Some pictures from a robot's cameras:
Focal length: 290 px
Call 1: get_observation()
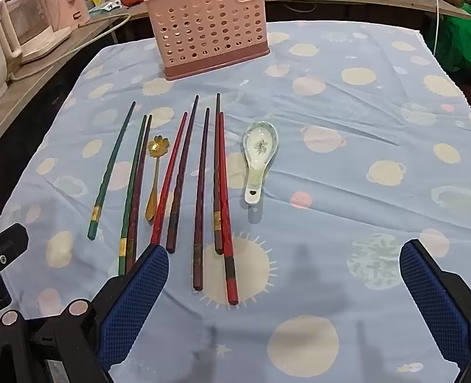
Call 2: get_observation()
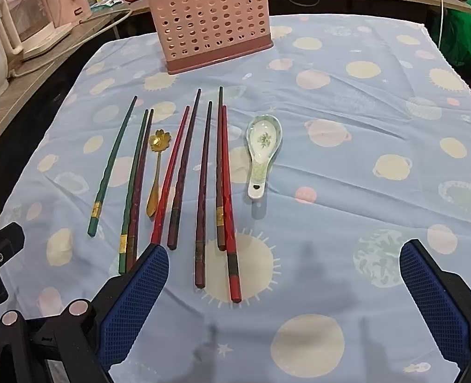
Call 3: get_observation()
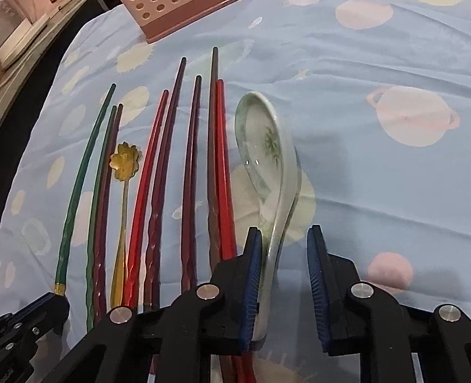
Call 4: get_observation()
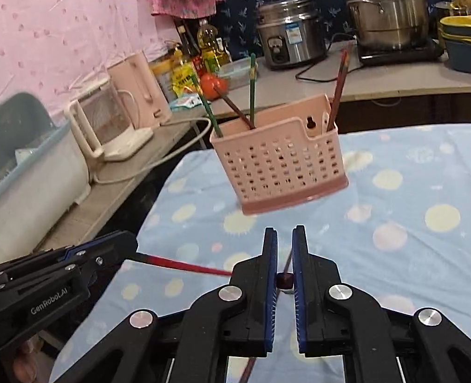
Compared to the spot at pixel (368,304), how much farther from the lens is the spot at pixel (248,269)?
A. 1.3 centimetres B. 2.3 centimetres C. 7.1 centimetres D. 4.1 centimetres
B.

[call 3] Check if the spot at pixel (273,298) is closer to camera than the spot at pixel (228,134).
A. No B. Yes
B.

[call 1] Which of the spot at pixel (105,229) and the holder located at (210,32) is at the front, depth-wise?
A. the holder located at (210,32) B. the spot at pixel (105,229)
B.

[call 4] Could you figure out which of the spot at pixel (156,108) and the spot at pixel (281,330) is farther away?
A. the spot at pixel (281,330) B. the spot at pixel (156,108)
B.

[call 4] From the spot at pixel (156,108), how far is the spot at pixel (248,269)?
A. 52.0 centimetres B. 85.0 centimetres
B.

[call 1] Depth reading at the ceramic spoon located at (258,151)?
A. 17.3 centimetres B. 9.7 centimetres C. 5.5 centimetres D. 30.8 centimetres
D.

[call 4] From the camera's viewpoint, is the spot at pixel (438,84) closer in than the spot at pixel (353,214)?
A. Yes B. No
B.

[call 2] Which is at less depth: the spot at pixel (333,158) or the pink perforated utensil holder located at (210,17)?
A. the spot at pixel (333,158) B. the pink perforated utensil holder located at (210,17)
A.

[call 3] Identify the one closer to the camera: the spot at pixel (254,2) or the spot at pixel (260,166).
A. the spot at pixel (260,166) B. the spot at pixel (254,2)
A.

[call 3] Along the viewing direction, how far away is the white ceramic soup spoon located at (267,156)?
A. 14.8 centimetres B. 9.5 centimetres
A.

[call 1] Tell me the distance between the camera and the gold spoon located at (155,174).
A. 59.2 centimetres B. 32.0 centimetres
B.

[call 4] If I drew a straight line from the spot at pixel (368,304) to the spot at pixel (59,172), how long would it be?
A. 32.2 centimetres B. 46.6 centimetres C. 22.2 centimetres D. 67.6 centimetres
D.

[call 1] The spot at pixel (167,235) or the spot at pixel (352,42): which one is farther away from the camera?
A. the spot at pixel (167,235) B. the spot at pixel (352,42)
B.

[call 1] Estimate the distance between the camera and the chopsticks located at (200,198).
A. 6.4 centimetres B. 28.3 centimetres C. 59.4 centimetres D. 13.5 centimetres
B.

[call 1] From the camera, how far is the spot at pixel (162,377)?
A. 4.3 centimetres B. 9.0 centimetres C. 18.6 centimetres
C.

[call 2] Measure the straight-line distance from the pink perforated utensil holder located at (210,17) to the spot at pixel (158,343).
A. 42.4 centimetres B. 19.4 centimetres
A.

